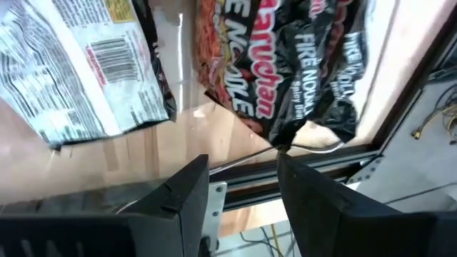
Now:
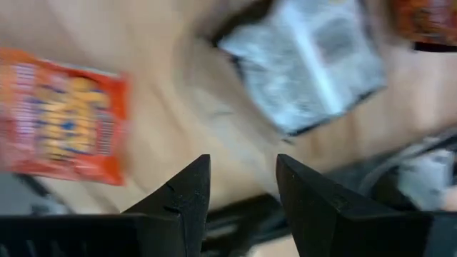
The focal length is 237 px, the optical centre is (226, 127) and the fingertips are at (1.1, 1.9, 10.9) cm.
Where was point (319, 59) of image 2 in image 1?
[96, 73]
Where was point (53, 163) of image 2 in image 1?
out of view
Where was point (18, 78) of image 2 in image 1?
out of view
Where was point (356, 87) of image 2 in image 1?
[139, 113]
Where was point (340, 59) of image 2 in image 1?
[121, 81]
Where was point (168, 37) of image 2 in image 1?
out of view
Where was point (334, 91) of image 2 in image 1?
[112, 110]
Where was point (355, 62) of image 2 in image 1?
[139, 89]
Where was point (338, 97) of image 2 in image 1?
[117, 117]
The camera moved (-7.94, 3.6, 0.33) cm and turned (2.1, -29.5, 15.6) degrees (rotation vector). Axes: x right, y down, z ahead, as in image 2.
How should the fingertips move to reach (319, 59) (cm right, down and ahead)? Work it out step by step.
Same point in image 1: (96, 73)
Lens distortion: small
Corrected for the turn = (96, 73) rotated by (-2.1, 29.5, -15.6) degrees = (221, 105)
Shift in x = 221 - 319 = -98 px
Pixels from centre = 221 - 226 = -5 px
Depth = (focal length * move right - pixels from centre * move ahead) / shift = (237 * (-7.94) - (-5) * 0.33) / (-98) = (-1881.78 - (-1.65)) / (-98) = -1880.13 / (-98) = 19.2 cm
Right of the camera = (x - centre x) * depth / focal length = (319 - 226) * 19.2 / 237 = 7.5 cm
Down from the camera = (y - centre y) * depth / focal length = (59 - 127) * 19.2 / 237 = -5.5 cm
From the fingertips = (right, down, depth) - fingertips = (7.5, -5.5, 19.2) - (1.1, 1.9, 10.9) = (6.4, -7.4, 8.3) cm
If I closed now, would that point be between the fingertips? no
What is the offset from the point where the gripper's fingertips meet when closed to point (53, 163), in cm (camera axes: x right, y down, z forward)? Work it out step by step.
Same point in image 1: out of view, so can't triangulate
Estimated depth ~ 21.9 cm
Right of the camera ~ -16.2 cm
Down from the camera ~ 3.3 cm
From the fingertips = (right, down, depth) - fingertips = (-16.2, 3.3, 21.9) - (1.1, 1.9, 10.9) = (-17.3, 1.4, 11.0) cm
If I closed now, would that point be between the fingertips? no
